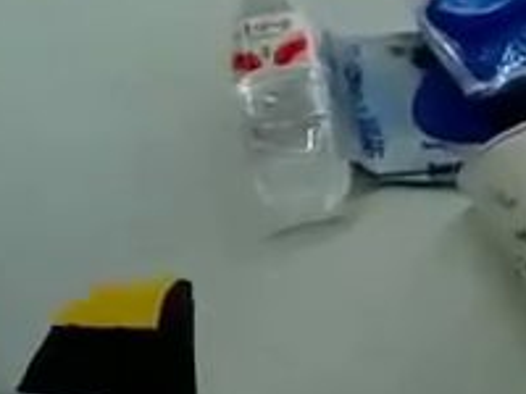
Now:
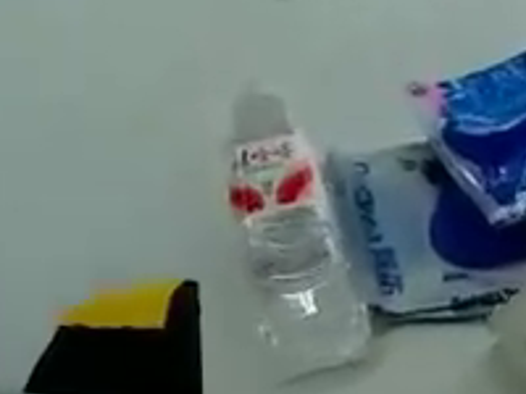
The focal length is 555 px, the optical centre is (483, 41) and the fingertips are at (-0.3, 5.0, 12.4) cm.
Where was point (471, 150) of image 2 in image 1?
[453, 29]
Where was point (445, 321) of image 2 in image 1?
[422, 185]
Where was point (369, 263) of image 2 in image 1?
[354, 129]
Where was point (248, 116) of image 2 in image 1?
out of view
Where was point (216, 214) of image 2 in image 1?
[218, 83]
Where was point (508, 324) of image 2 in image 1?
[476, 177]
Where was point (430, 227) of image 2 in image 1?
[413, 103]
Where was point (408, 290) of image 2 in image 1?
[389, 154]
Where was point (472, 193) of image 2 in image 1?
[451, 67]
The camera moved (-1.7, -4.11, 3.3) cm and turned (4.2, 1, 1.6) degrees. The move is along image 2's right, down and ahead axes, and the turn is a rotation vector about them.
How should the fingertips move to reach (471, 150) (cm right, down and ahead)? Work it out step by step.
Match in image 1: (453, 29)
Lens distortion: small
With the camera's turn undone = (453, 29) rotated by (-4.2, -1, -1.6) degrees = (443, 71)
Disparity in y = 71 - 150 = -79 px
Pixels from centre = 71 - 41 = 30 px
Depth = (focal length * move down - pixels from centre * move ahead) / disparity = (555 * (-4.11) - 30 * 3.3) / (-79) = (-2281.05 - 99) / (-79) = -2380.05 / (-79) = 30.1 cm
Right of the camera = (x - centre x) * depth / focal length = (471 - 483) * 30.1 / 555 = -0.7 cm
Down from the camera = (y - centre y) * depth / focal length = (150 - 41) * 30.1 / 555 = 5.9 cm
From the fingertips = (right, down, depth) - fingertips = (-0.7, 5.9, 30.1) - (-0.3, 5.0, 12.4) = (-0.4, 0.9, 17.7) cm
Between the fingers? no
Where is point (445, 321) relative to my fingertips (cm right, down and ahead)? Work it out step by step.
Match in image 1: (422, 185)
Lens distortion: too large to triangulate
Estimated depth: about 26.1 cm
Right of the camera: about -2.0 cm
Down from the camera: about 14.5 cm
From the fingertips = (right, down, depth) - fingertips = (-2.0, 14.5, 26.1) - (-0.3, 5.0, 12.4) = (-1.7, 9.5, 13.7) cm
Between the fingers? no
